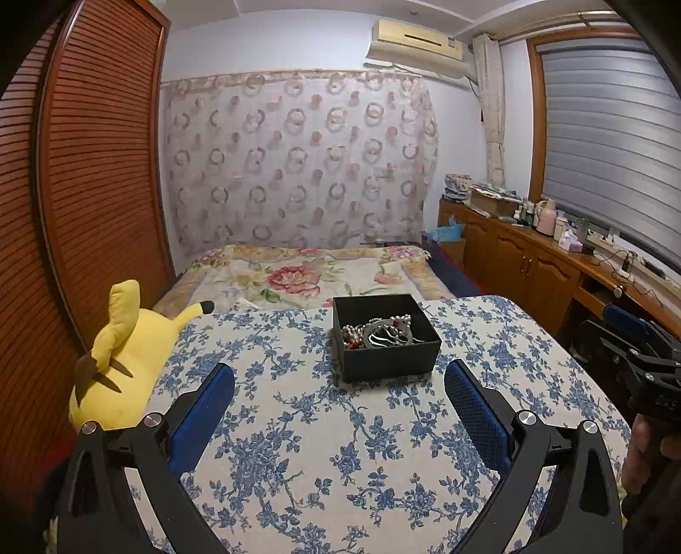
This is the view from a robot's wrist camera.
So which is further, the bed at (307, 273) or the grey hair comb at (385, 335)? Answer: The bed.
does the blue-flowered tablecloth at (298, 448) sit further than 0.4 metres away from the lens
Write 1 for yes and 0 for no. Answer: 0
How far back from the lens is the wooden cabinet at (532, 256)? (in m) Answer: Its depth is about 1.250 metres.
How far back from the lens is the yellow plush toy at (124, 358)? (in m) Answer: Around 0.421 metres.
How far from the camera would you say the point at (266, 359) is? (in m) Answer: I'd estimate 0.360 metres.
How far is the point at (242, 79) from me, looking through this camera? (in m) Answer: Its depth is about 1.462 metres.
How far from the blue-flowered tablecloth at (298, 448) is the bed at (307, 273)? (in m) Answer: About 1.064 metres.
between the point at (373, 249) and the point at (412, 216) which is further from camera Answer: The point at (412, 216) is more distant.
